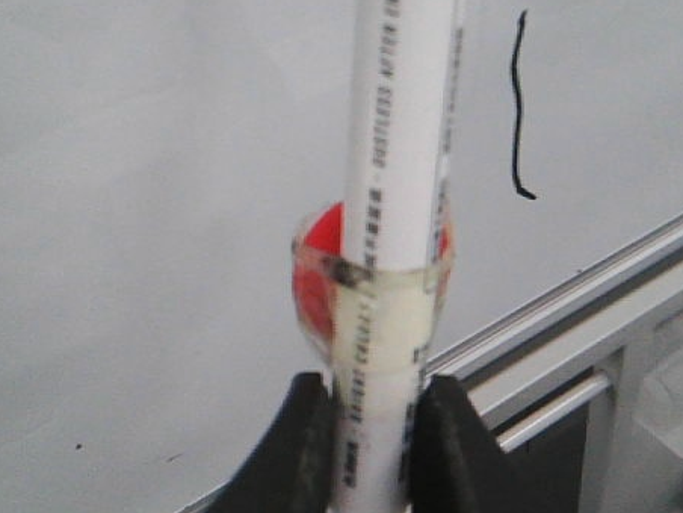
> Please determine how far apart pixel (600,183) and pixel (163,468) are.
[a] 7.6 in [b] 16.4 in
[a]
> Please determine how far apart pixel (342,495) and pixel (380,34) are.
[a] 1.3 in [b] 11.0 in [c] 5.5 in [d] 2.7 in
[d]
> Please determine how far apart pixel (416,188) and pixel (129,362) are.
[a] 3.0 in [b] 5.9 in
[b]
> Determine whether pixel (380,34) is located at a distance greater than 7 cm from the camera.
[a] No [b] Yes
[b]
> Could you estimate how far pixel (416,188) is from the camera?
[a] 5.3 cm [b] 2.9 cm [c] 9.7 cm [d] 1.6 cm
[c]
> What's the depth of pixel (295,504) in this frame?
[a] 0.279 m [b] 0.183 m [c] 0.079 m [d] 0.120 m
[c]
